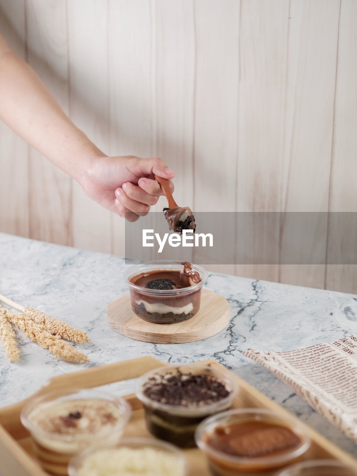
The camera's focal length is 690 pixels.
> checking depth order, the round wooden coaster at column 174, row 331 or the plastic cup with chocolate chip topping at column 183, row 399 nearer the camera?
The plastic cup with chocolate chip topping.
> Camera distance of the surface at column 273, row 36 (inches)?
That's 42.9 in.
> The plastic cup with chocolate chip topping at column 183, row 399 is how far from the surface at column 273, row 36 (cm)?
Approximately 65.6 cm.
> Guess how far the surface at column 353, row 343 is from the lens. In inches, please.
I'd estimate 32.1 in.
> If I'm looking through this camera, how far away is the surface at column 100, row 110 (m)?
Looks like 1.274 m.
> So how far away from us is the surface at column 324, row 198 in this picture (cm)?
Looks like 112.5 cm.
